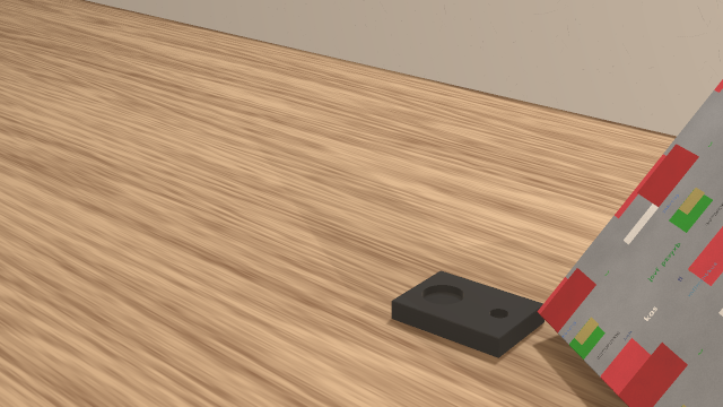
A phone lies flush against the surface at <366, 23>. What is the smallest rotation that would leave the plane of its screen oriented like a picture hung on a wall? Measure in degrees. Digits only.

0

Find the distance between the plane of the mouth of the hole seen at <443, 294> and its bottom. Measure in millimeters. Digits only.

5

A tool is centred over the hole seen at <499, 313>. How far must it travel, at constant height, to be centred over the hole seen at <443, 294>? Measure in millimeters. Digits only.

41

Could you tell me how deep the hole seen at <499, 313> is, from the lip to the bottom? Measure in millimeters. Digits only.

5

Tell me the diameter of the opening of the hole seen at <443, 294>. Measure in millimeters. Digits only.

27

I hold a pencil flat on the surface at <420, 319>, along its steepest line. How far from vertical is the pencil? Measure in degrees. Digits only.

0

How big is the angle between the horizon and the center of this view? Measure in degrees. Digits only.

22

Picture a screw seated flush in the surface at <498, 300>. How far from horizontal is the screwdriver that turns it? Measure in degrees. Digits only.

90

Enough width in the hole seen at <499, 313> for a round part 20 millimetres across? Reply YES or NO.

NO

